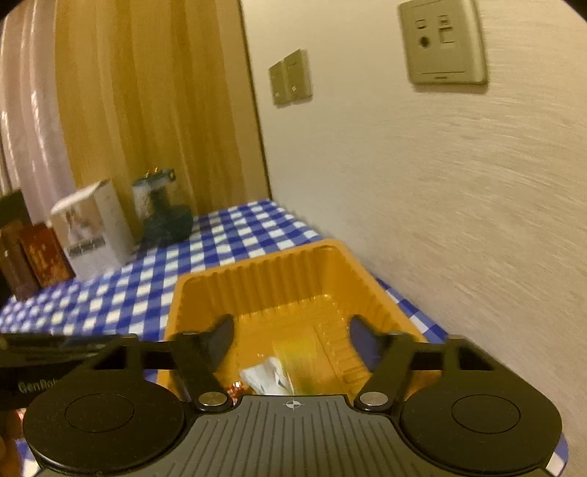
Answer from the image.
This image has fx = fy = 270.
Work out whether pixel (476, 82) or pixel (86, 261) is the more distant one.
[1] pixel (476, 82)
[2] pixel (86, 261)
2
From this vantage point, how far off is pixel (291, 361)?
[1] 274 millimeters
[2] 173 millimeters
1
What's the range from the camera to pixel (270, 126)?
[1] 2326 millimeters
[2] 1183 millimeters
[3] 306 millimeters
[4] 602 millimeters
4
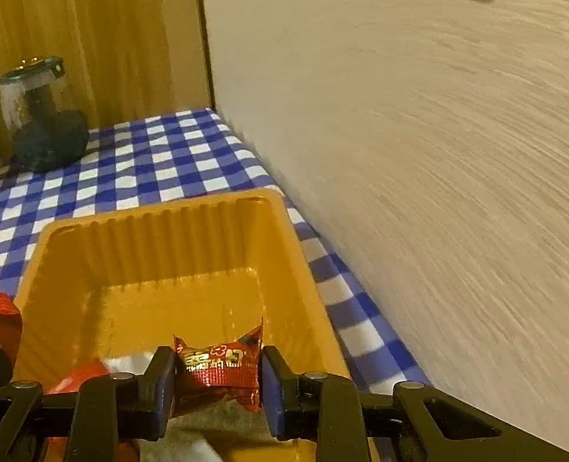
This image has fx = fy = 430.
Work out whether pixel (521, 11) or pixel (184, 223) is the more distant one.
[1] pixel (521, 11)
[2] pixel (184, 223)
2
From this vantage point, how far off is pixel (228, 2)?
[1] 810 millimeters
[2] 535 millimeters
2
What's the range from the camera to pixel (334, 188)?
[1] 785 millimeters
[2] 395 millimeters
2
